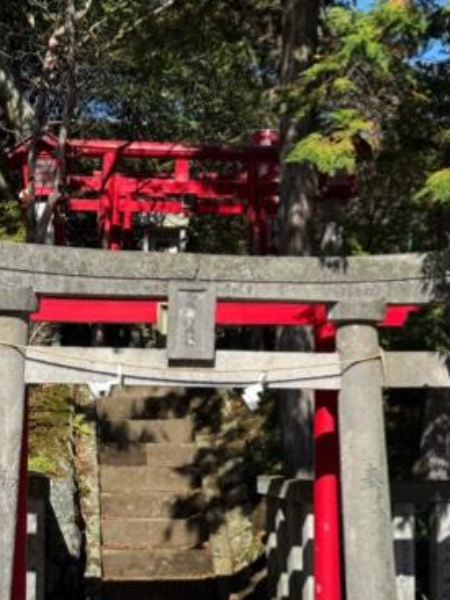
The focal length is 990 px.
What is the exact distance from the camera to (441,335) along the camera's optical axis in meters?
9.36

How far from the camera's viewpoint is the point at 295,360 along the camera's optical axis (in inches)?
273

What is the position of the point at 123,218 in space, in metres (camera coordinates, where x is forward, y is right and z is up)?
(16.81, -1.71, 1.36)

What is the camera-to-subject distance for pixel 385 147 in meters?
9.84

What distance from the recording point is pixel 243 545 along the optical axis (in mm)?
11950

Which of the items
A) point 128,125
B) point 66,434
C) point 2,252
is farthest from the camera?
point 128,125

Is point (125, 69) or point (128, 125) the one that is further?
point (128, 125)

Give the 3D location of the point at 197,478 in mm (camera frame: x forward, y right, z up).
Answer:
(13592, -385, -2480)

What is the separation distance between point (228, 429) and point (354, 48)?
8463mm

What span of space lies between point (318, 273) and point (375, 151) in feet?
11.9

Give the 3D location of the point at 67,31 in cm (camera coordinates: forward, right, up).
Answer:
(1301, -202, 342)

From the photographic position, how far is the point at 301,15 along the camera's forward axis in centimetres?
1038

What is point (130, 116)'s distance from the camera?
19.2 m

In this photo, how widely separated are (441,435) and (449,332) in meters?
1.02

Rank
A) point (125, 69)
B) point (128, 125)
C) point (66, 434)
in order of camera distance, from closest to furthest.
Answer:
point (66, 434) → point (125, 69) → point (128, 125)

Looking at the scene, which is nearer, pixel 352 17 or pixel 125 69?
pixel 352 17

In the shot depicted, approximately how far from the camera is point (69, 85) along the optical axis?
1311 centimetres

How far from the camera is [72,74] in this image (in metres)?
12.9

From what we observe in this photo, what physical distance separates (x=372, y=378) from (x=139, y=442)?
326 inches

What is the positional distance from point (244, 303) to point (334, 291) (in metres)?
0.64

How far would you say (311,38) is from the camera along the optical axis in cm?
1054

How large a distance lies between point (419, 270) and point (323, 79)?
2774 millimetres

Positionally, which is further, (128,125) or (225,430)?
(128,125)
